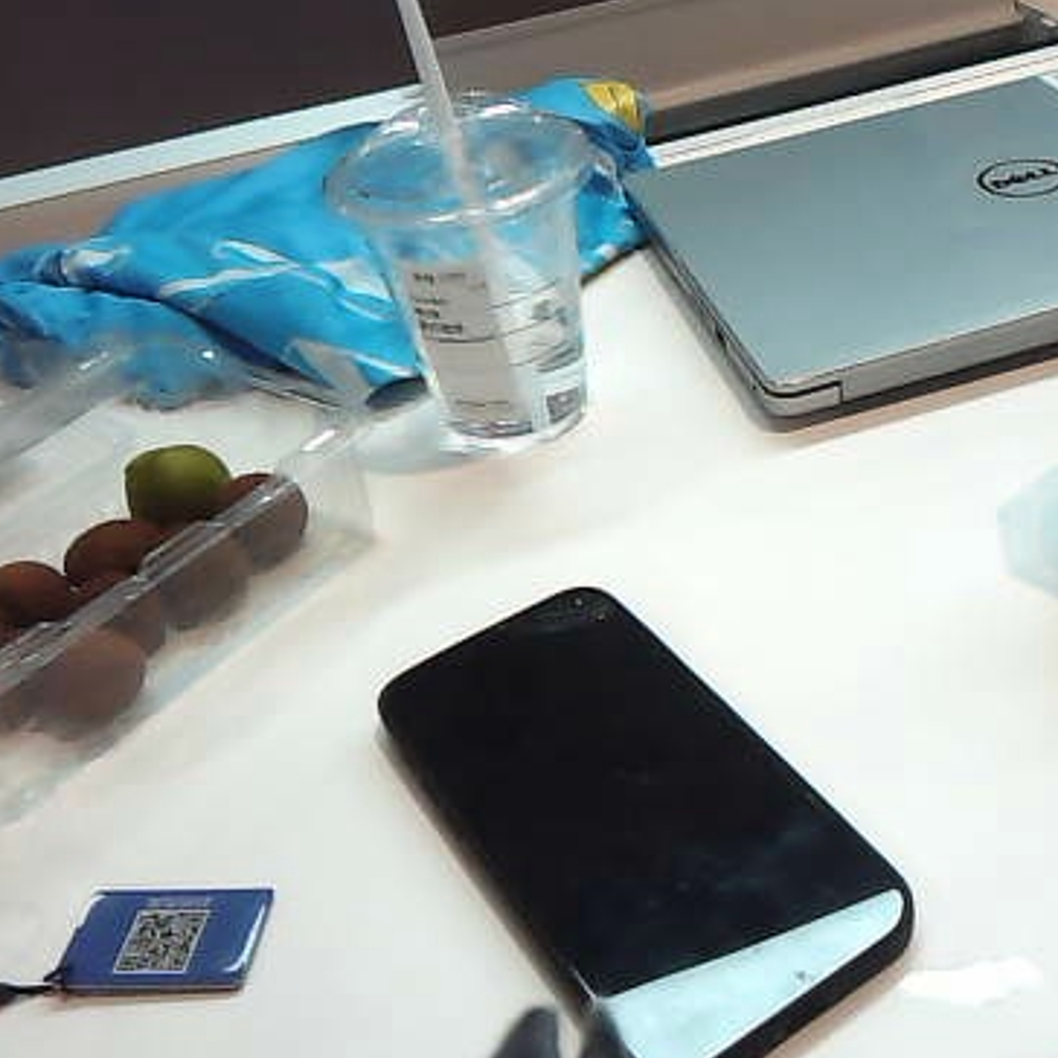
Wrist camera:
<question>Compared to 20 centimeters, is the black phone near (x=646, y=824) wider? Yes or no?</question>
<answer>no</answer>
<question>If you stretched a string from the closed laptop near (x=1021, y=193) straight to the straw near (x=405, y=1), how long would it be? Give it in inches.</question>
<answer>My estimate is 10.8 inches.</answer>
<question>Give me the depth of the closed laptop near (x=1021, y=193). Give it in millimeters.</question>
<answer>Estimated at 586 millimeters.</answer>
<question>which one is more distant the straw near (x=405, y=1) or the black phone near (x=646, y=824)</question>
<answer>The straw is more distant.</answer>
